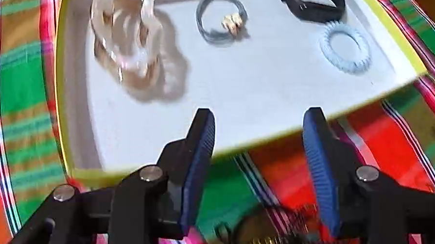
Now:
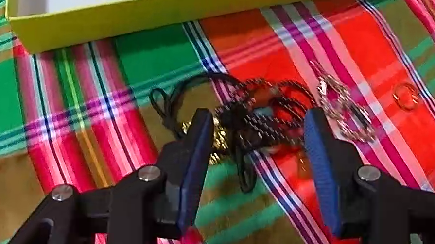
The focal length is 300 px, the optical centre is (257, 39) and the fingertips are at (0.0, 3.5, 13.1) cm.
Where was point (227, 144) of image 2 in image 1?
out of view
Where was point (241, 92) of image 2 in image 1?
[294, 222]
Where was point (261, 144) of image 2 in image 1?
out of view
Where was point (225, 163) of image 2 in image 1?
out of view
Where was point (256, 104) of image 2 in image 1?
[307, 231]
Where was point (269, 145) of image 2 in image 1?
out of view
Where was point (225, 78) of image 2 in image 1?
[279, 209]
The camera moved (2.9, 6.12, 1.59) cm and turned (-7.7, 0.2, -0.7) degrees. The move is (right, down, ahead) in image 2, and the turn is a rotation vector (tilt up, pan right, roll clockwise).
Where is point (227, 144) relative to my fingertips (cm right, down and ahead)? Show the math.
Same point in image 1: out of view, so can't triangulate
Estimated depth ≈ 13.8 cm
Right of the camera ≈ -1.5 cm
Down from the camera ≈ 5.1 cm
Offset = (right, down, depth) − fingertips = (-1.5, 5.1, 13.8) − (0.0, 3.5, 13.1) = (-1.5, 1.6, 0.7) cm
Between the fingers? maybe
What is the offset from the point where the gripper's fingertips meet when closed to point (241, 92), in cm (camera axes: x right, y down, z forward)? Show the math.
Same point in image 1: (294, 222)
Lens distortion: too large to triangulate
Estimated depth ≈ 16.2 cm
Right of the camera = (x − centre x) × depth / focal length = (241 − 257) × 16.2 / 300 = -0.9 cm
Down from the camera = (y − centre y) × depth / focal length = (92 − 39) × 16.2 / 300 = 2.9 cm
Offset = (right, down, depth) − fingertips = (-0.9, 2.9, 16.2) − (0.0, 3.5, 13.1) = (-0.9, -0.6, 3.1) cm
Between the fingers? no
